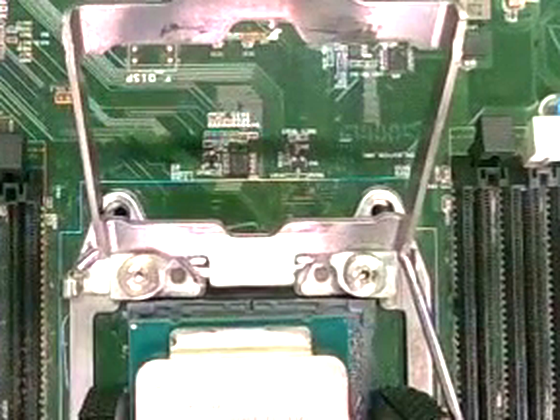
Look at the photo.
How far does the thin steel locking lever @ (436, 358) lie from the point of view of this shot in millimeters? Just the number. 170
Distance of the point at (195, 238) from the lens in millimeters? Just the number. 160
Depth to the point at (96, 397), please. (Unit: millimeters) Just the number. 149
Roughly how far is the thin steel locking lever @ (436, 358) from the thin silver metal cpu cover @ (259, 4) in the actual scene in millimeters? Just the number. 83
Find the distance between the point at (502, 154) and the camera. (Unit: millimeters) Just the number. 153
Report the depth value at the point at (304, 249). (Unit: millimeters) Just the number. 163
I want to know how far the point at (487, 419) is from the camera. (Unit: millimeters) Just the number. 171
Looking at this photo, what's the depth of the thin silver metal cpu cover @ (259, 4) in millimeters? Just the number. 163
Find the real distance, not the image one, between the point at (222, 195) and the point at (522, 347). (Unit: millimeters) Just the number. 70
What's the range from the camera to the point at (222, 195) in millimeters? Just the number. 165
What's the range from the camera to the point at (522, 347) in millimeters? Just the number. 170
